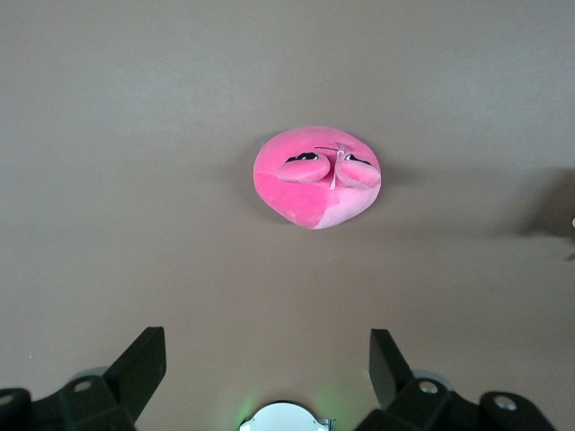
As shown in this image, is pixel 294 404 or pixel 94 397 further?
pixel 294 404

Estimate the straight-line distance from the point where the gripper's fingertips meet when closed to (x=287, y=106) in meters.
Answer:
0.434

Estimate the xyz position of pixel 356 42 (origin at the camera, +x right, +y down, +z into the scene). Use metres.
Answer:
(0.095, -0.256, 0.500)

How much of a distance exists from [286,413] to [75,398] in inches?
26.01

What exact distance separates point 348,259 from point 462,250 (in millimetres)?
188

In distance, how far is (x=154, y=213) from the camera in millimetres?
587

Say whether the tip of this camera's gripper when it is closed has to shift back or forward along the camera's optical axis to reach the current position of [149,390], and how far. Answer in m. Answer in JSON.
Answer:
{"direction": "back", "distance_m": 0.027}

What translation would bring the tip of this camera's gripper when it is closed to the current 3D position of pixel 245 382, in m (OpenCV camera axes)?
(-0.075, 0.254, 0.505)

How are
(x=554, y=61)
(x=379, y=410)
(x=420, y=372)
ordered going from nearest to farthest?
1. (x=379, y=410)
2. (x=554, y=61)
3. (x=420, y=372)

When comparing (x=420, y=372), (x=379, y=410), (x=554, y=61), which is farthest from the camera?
(x=420, y=372)

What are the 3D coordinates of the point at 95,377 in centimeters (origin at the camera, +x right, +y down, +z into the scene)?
(-6.2, 5.1, 11.1)

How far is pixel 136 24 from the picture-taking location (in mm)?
510

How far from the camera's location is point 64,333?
66.3cm

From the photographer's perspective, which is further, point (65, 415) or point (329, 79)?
point (329, 79)

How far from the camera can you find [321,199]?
43.6cm

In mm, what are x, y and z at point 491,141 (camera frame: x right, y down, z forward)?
(307, -119, 526)

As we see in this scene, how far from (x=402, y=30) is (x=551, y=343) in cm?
58.7

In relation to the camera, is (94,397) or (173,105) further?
(173,105)

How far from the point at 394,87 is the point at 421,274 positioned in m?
0.306

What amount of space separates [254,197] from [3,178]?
1.415 ft

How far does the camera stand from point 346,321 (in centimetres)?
62.1

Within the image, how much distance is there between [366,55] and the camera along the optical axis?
50.4cm

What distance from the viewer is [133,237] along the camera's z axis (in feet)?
1.973

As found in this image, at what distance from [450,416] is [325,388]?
624mm

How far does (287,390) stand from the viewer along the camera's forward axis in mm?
668

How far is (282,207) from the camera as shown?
47.1 centimetres

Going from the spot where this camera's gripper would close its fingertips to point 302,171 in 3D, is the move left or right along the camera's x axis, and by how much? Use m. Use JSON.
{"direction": "right", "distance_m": 0.024}
